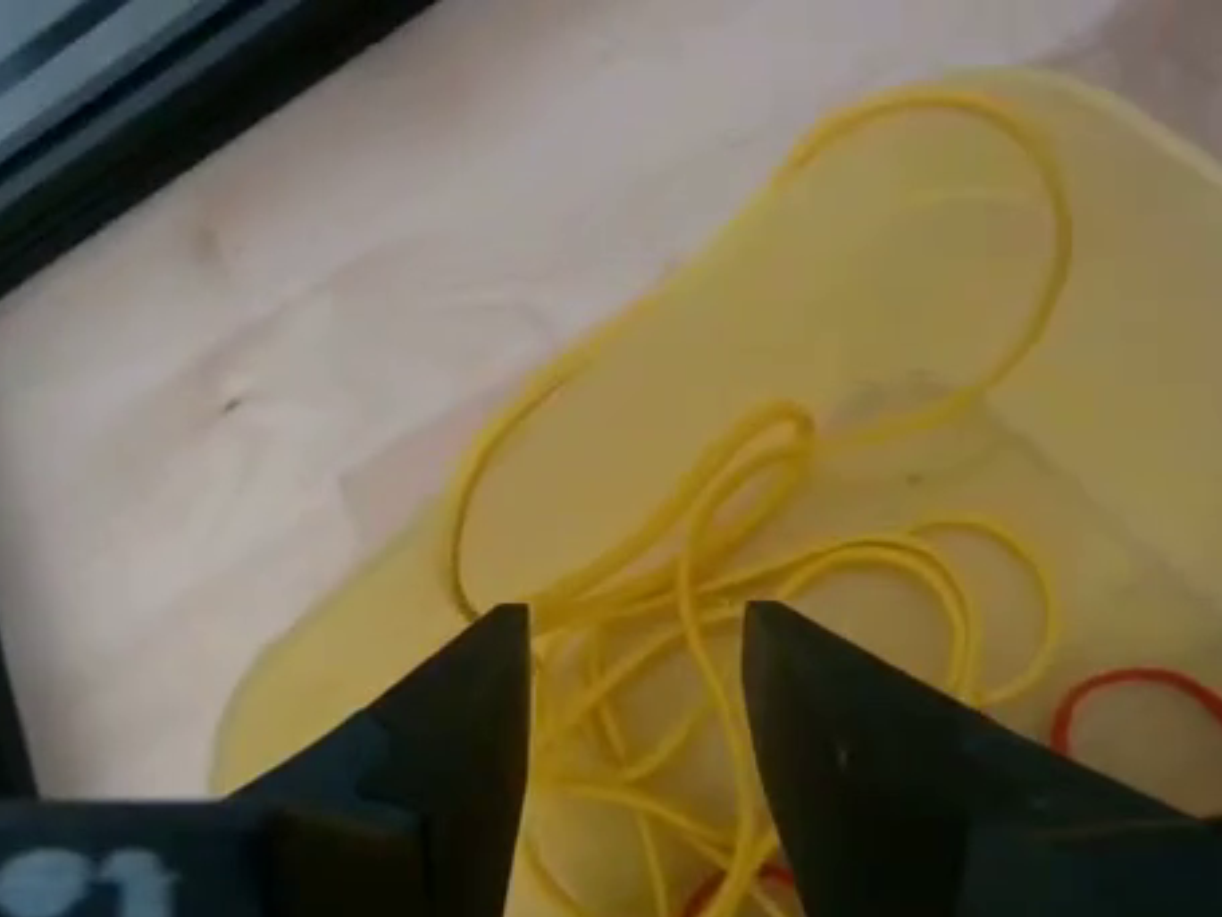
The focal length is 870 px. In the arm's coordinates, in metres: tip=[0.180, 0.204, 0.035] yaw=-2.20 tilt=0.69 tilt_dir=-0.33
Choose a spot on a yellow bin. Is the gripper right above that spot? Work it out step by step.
Yellow bin: at (1185, 451)
Going straight down, the gripper lands at: (682, 675)
Offset right in the picture ≈ 0.084 m
Offset up in the picture ≈ 0.033 m
Picture right, in the arm's axes = (cos(yaw), sin(yaw)) = (cos(-2.20), sin(-2.20)) = (-0.589, -0.808)
Picture up, in the arm's axes = (-sin(yaw), cos(yaw)) = (0.808, -0.589)
Move = offset right × picture right + offset up × picture up = 0.084 × (-0.589, -0.808) + 0.033 × (0.808, -0.589) = (-0.023, -0.087) m
Target = tip + move = (0.180, 0.204) + (-0.023, -0.087) = (0.157, 0.117) m
Length of the move = √((-0.023)² + (-0.087)²) = 0.090 m
Lined up (within 0.02 m)? 0.090 ≥ 0.02, so no
